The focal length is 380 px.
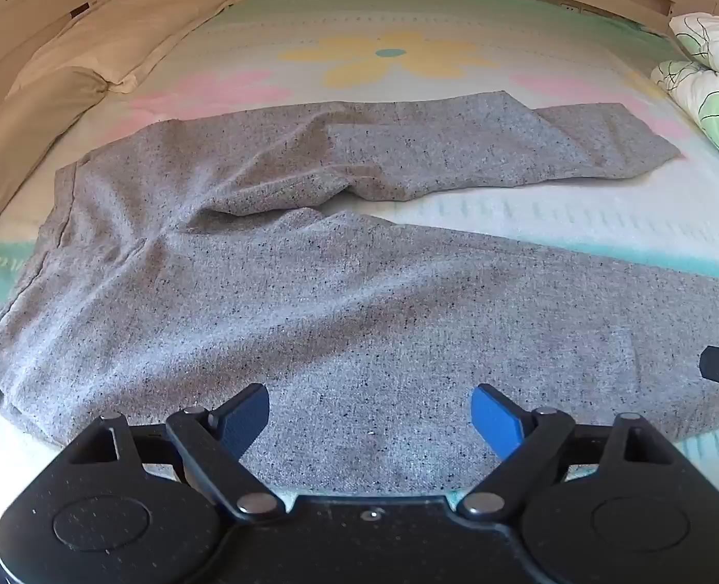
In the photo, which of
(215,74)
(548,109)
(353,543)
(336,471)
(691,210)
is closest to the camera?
(353,543)

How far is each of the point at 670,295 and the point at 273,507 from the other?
35.4cm

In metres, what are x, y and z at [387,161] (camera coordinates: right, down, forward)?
(0.027, -0.127, 0.359)

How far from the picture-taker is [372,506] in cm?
6.2

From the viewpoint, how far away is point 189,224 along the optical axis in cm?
30.5

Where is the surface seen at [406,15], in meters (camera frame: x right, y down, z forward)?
(0.094, -0.603, 0.672)

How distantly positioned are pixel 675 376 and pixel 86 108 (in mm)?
896

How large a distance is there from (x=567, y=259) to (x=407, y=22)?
0.64 m

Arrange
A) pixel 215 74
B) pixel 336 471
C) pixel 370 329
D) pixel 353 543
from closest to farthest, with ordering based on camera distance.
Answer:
pixel 353 543 < pixel 336 471 < pixel 370 329 < pixel 215 74

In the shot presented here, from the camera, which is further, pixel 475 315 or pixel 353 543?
pixel 475 315

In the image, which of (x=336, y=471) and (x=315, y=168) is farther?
(x=315, y=168)

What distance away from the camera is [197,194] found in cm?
33.1

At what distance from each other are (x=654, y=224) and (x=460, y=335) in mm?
262

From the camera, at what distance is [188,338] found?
252 mm

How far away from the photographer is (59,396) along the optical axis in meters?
0.22

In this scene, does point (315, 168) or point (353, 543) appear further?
point (315, 168)

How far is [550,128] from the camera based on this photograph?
38.9cm

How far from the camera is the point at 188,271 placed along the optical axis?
0.933ft

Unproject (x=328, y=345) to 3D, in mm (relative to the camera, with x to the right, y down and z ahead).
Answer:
(-21, 35, 252)

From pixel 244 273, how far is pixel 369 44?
1.665 feet

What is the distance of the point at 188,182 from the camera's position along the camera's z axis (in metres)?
0.35

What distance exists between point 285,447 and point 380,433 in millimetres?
59

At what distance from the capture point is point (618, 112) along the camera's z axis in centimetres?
44.6
